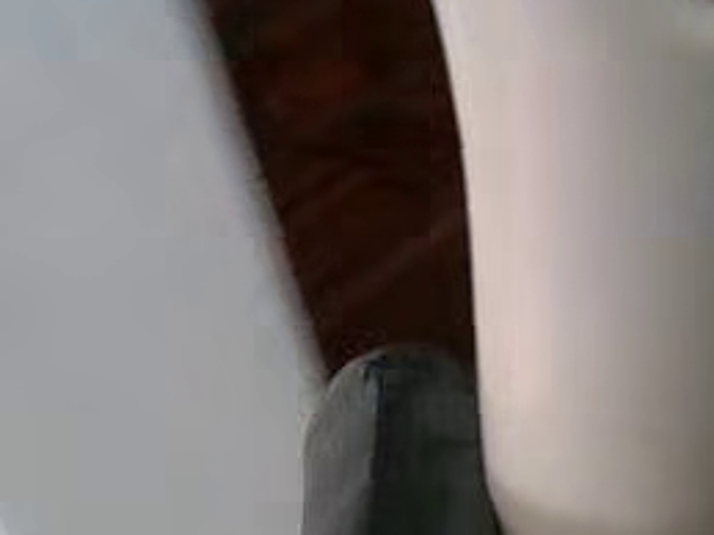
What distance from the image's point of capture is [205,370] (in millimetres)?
454

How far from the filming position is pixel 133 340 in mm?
427

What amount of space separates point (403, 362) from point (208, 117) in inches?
13.59

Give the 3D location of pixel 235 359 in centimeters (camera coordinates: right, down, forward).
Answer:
(-4.7, 3.8, 46.2)

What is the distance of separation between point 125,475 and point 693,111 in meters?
0.405

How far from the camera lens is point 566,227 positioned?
6.1 cm

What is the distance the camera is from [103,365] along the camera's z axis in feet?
1.379

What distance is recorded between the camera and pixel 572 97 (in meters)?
0.058

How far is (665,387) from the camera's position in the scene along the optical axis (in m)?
0.064

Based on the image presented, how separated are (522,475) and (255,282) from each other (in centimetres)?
39.1

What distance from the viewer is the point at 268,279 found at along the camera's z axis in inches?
18.31

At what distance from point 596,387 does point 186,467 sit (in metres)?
0.409

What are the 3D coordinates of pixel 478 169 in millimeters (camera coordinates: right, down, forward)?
(7, -6, 65)

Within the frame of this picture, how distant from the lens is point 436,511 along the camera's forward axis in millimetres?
71

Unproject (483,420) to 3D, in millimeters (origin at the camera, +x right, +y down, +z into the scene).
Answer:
(9, 10, 75)

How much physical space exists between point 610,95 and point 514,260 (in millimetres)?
12

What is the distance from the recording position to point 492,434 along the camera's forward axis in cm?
7.3
